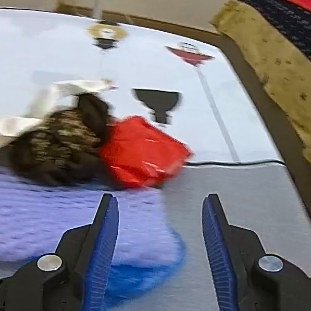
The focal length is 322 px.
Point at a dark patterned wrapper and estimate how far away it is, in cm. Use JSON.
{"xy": [57, 147], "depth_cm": 21.5}
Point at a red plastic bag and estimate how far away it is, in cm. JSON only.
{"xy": [143, 160], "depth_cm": 23.8}
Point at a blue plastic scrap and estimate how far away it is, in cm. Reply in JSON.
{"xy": [146, 273], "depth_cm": 16.3}
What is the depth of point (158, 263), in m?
0.166
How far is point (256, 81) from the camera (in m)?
0.857
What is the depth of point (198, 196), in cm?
25.1
